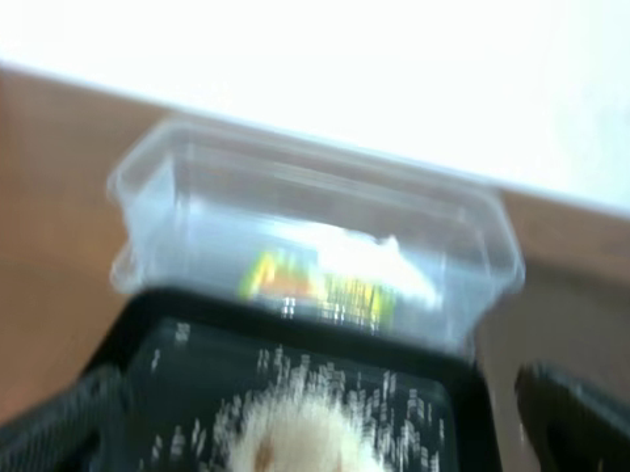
Looking at this photo, is point (511, 59) farther from the camera than point (28, 302)?
Yes
the depth at point (76, 146)? Use centimetres.
51.8 cm
From the camera, how far is point (513, 349)? Use centimetres.
39.1 cm
Give an estimate of the distance between point (66, 340) and point (513, 349). Use centimetres.
37.8 cm
